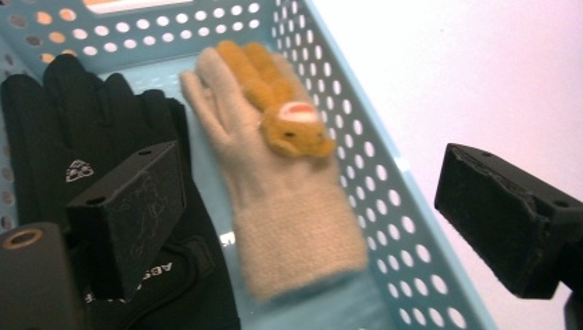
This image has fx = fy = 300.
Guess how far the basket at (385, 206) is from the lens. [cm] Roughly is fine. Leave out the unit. 17
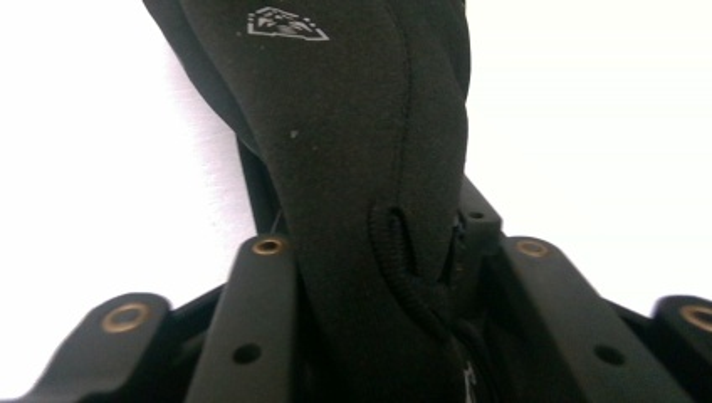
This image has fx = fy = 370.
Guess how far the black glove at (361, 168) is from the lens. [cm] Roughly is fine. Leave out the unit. 7
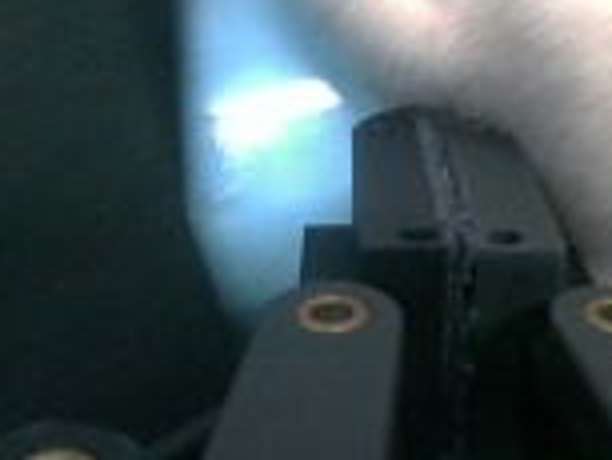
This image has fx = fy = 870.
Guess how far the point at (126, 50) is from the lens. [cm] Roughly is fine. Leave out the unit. 10
